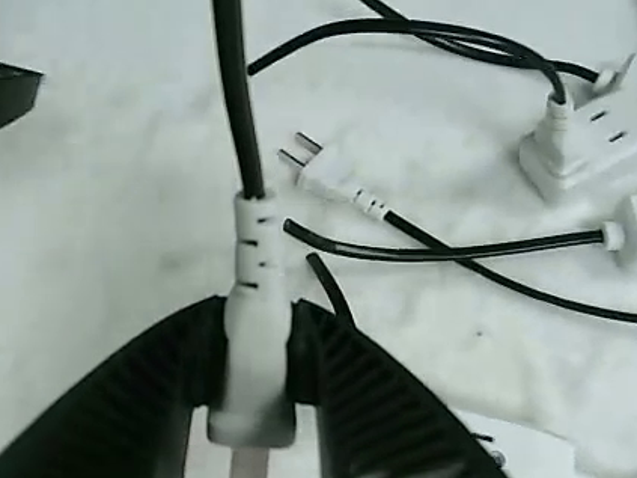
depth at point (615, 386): 0.249 meters
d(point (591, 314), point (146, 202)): 0.186 meters
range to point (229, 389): 0.126 meters
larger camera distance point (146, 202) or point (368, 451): point (146, 202)
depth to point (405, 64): 0.329 meters
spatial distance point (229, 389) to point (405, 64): 0.239 meters
